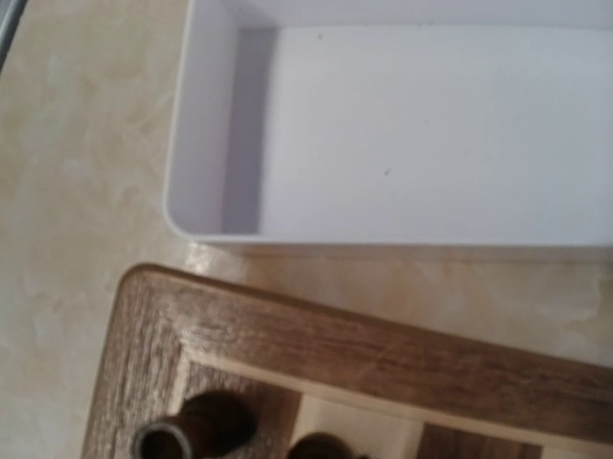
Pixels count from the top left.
The camera depth at the tray wall at (201, 143) is 14cm.
The camera is separated from pixel (173, 149) by 12cm.
In camera coordinates, pixel (461, 420) has a depth of 11cm.
The camera sees pixel (561, 251) at a depth of 13cm.
Between pixel (147, 161) and pixel (445, 353), the one that comes first in depth is pixel (445, 353).
